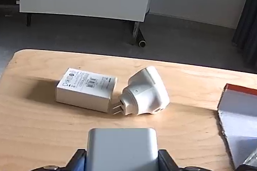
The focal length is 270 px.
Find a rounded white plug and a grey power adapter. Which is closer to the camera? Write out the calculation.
Rounded white plug: pixel (147, 91), depth ≈ 34.4 cm
Grey power adapter: pixel (122, 166), depth ≈ 12.9 cm
Depths: 12.9 < 34.4
Closer: grey power adapter
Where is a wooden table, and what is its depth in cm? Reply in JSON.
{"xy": [37, 133], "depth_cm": 31.0}
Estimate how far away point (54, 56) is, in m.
0.462
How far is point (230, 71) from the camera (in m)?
0.521
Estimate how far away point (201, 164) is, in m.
0.310
